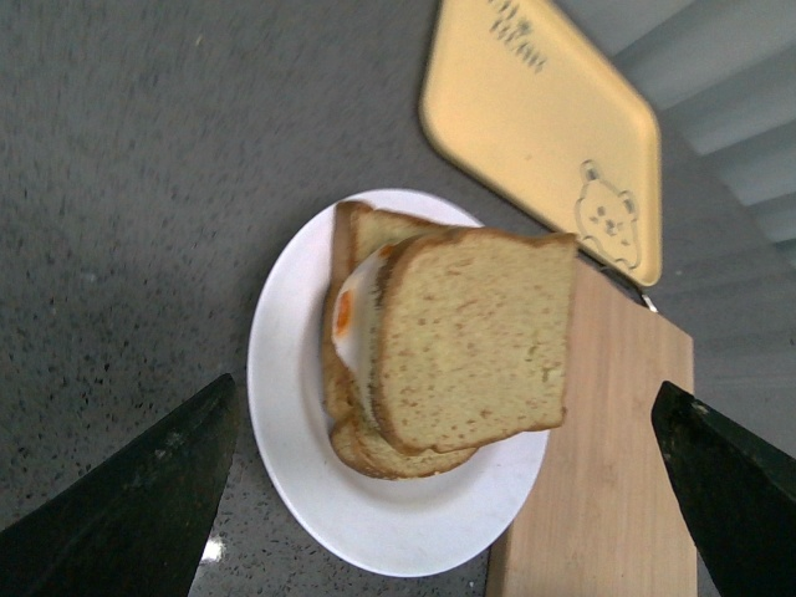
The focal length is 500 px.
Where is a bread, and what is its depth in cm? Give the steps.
Location: (474, 301)
Opposite edges: (464, 448), (478, 228)
Span in the image = √((478 − 464)² + (448 − 228)²) = 220 px
Physical span ≈ 10.6 cm
Distance from the camera = focal length × physical span ÷ span in the image = 500 × 10.6 ÷ 220 = 24.1 cm
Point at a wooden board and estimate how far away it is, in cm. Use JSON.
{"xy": [598, 529], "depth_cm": 34.9}
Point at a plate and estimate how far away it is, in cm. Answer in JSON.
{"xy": [418, 527], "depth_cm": 25.0}
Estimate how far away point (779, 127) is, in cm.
60.2
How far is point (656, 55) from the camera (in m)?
0.553
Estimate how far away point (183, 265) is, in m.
0.228
